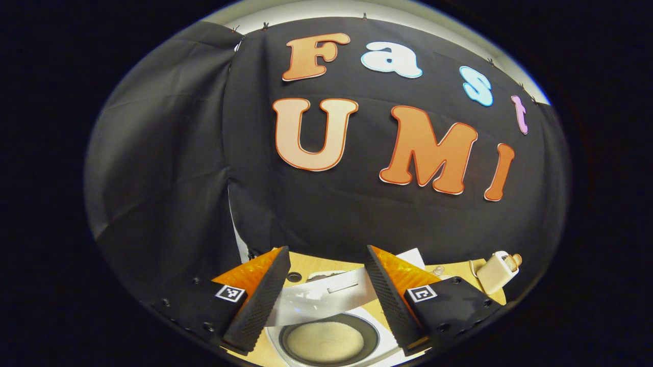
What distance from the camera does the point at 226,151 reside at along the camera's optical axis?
25.35 inches

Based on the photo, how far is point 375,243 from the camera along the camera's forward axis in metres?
0.64

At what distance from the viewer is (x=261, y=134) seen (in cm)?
62.4

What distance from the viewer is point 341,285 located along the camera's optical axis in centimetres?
12.1

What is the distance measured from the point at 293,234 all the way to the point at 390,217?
45.6 cm

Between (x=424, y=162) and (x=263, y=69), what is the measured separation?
0.78m

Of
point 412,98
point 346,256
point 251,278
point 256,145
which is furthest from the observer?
point 346,256

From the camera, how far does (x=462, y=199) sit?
48.9 centimetres

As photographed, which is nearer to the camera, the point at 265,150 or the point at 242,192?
the point at 265,150

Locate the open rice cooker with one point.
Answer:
[331, 340]

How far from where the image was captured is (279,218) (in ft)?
2.47

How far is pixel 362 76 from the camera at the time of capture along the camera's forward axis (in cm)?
43.9

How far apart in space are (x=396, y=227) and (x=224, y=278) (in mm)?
636

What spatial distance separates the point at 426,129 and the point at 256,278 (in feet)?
1.99

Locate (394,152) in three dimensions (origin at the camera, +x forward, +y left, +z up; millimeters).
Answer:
(505, -231, 124)

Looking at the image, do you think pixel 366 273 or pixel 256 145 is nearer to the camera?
pixel 366 273

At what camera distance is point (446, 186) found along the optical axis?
494 millimetres

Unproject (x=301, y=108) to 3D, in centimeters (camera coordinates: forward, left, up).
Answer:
(52.5, 8.7, 31.2)
